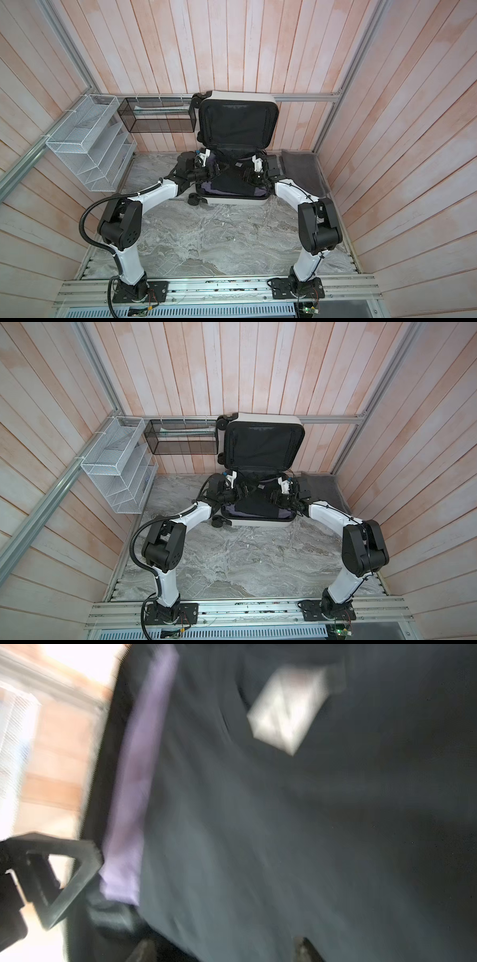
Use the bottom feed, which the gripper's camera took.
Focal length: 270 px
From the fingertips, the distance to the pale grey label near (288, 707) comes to 11.3cm.
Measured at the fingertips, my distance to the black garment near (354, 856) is 7.3cm.
